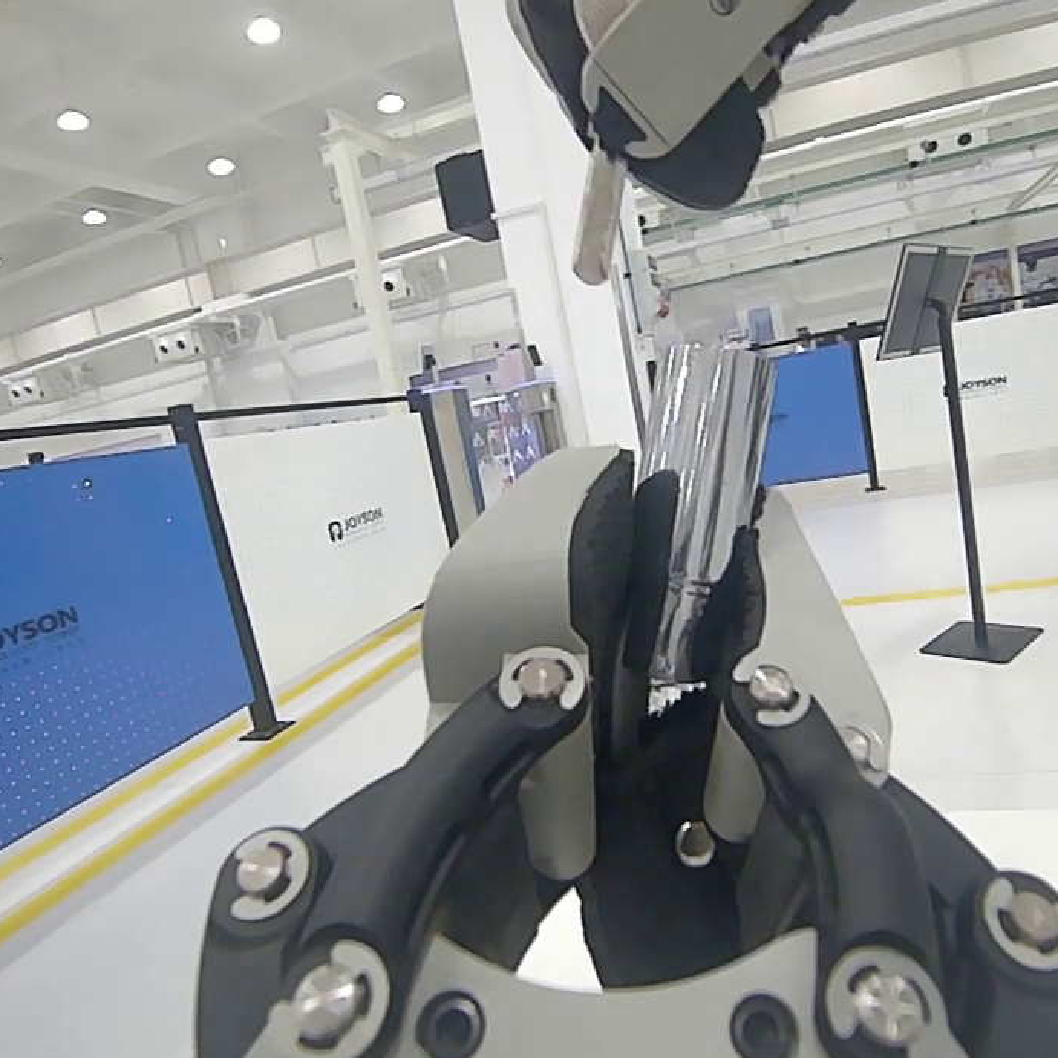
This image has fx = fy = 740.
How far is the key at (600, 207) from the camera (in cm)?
13.7
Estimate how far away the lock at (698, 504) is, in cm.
11.4
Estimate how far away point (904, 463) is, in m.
4.866
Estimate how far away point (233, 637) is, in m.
2.589
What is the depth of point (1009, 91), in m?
5.438
